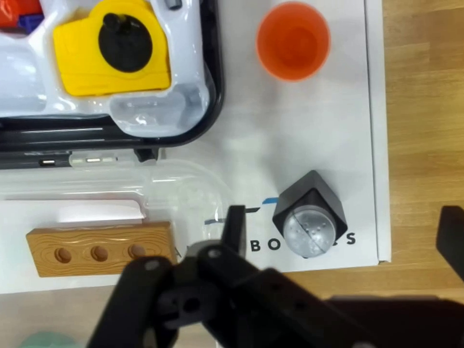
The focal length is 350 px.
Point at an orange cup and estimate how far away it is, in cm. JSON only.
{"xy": [293, 41], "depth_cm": 22.8}
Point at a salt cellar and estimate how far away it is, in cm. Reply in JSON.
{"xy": [310, 217], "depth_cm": 20.0}
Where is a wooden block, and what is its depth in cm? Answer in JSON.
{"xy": [101, 249], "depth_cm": 27.5}
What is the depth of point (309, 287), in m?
0.414
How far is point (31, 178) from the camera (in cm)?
26.9
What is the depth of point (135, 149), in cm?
22.0
